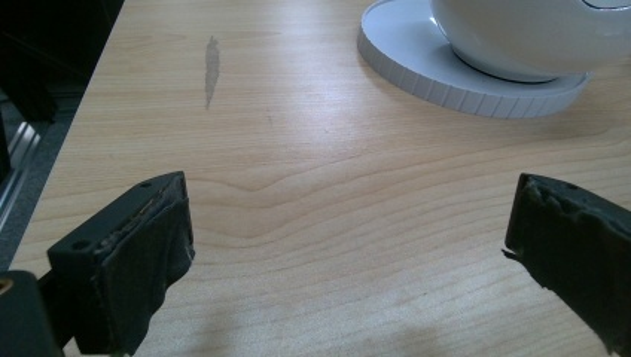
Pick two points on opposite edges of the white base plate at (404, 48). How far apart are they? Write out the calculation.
Physical size ~ 15.2 cm
Opposite edges: (362, 21), (559, 111)
Size in the image = sqrt((559 - 362)**2 + (111 - 21)**2) = 217 px
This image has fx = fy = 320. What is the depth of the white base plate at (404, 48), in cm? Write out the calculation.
Depth = focal length * physical size / size in the image = 320 * 15.2 / 217 = 22.4 cm
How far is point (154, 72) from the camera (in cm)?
20.8
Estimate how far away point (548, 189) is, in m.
0.075
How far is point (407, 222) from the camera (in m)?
0.142
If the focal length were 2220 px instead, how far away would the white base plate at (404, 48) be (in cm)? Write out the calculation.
Depth = focal length * physical size / size in the image = 2220 * 15.2 / 217 = 155.5 cm
